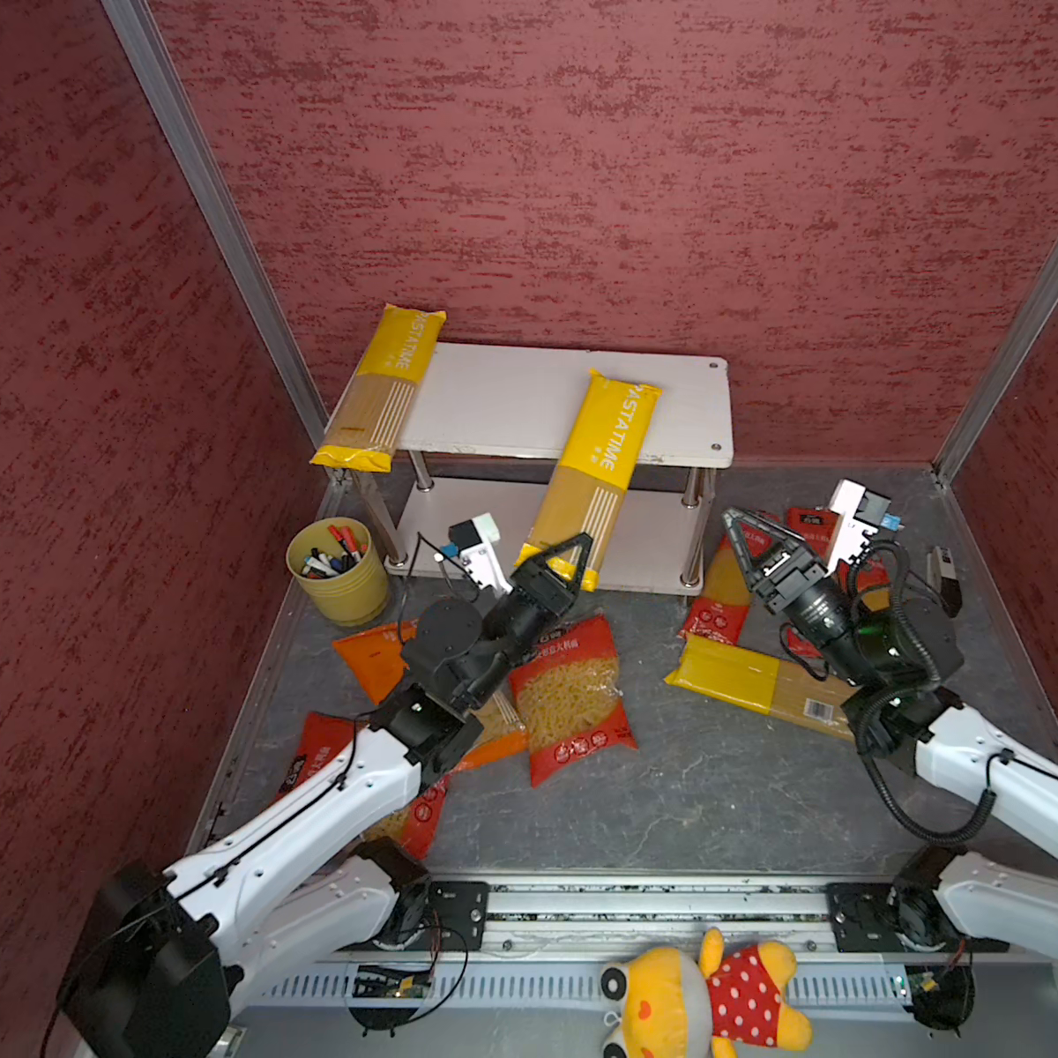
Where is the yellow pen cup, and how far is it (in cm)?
(336, 561), 98.0 cm
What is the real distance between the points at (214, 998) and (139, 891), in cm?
8.5
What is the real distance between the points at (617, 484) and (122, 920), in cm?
54.2
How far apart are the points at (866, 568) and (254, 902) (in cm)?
55.5
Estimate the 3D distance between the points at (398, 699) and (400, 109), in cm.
70.6
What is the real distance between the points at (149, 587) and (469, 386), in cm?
45.6
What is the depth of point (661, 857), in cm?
80.2
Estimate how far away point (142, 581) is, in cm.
75.9
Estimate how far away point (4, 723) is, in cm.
58.7
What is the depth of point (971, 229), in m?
0.914
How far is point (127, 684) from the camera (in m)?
0.740
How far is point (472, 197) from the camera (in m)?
0.872
